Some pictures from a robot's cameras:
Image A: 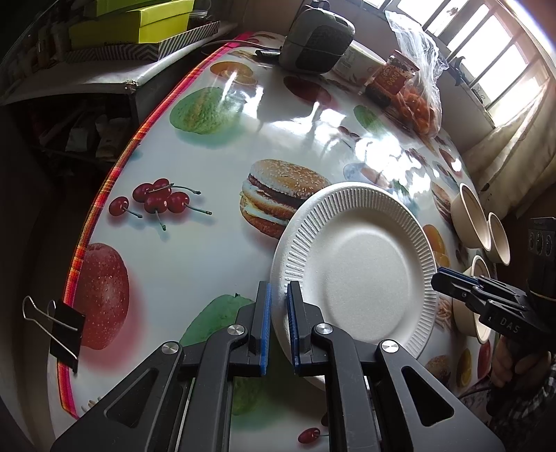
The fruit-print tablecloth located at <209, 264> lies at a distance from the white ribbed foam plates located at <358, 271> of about 11.3cm.
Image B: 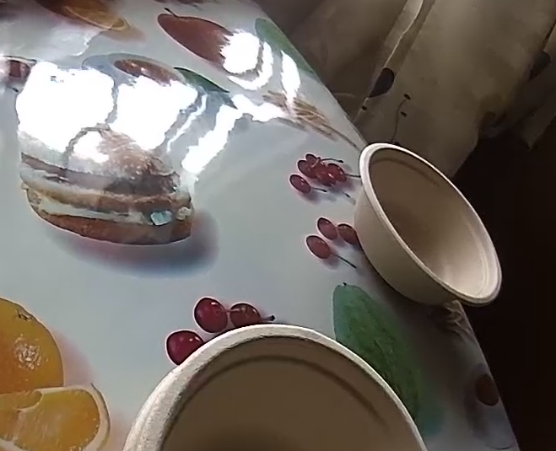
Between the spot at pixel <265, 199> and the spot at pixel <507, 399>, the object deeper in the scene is the spot at pixel <507, 399>.
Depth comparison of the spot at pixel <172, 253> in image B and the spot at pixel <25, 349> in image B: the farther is the spot at pixel <172, 253> in image B.
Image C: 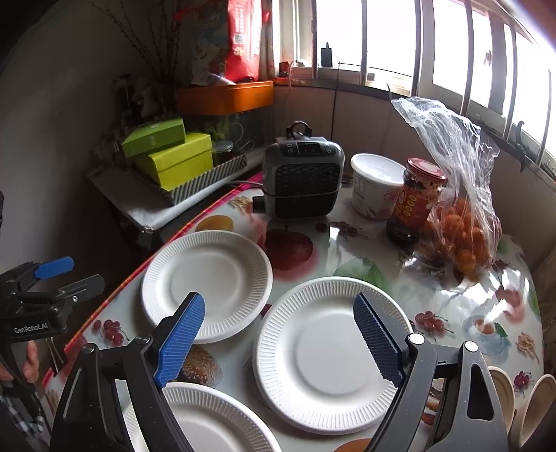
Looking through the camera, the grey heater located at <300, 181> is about 28.8cm away.
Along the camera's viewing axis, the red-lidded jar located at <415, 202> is 25.7cm out.
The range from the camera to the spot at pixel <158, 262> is 26.9cm.
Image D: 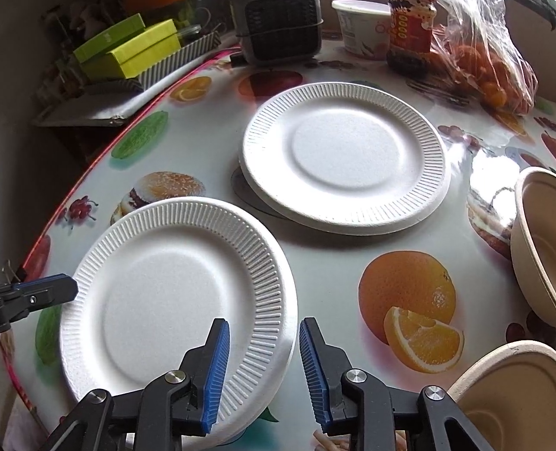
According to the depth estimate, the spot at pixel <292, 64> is 33.9cm from the camera.
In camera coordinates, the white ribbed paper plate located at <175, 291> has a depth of 15.9cm.
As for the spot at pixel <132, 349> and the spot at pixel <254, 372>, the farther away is the spot at pixel <132, 349>.
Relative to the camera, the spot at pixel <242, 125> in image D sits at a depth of 26.0cm.
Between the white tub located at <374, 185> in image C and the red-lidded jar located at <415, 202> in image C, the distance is 7.7cm.
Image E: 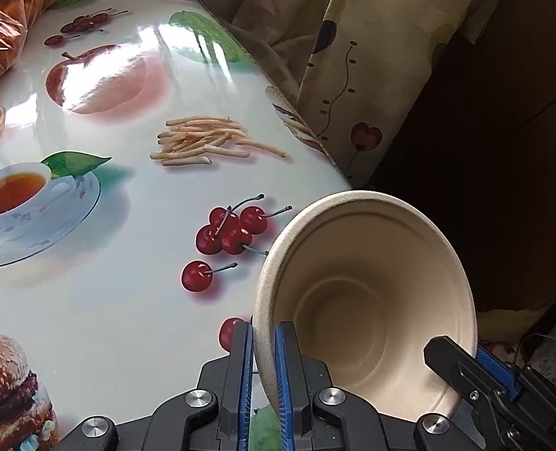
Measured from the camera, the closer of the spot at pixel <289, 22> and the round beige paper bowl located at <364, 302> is the round beige paper bowl located at <364, 302>.
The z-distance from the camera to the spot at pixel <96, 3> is 25.4cm.
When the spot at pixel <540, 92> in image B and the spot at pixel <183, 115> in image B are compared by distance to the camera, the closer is the spot at pixel <183, 115> in image B.
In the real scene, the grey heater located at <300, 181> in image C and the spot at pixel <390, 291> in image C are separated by 19.4cm, point to point.
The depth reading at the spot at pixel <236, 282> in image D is 15.6cm.
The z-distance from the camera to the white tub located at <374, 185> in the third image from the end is 31.4cm.
